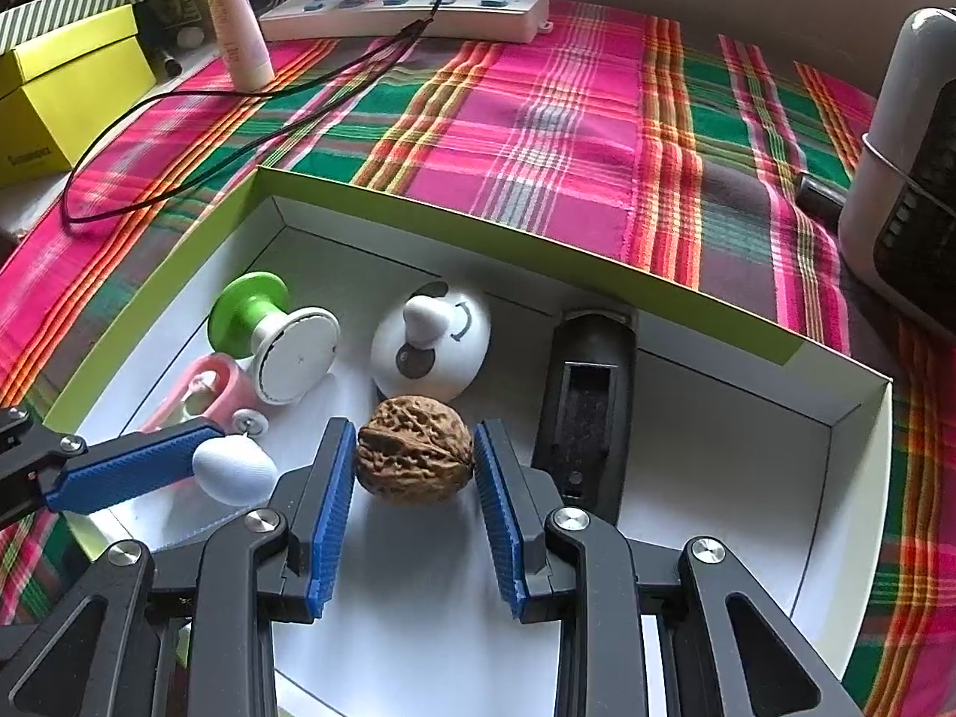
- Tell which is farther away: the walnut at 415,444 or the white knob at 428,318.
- the white knob
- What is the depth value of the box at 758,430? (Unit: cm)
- about 11.4cm
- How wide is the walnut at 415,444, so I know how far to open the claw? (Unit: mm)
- about 28mm
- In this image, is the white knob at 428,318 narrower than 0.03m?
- yes
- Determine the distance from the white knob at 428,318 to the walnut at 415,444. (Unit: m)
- about 0.038m
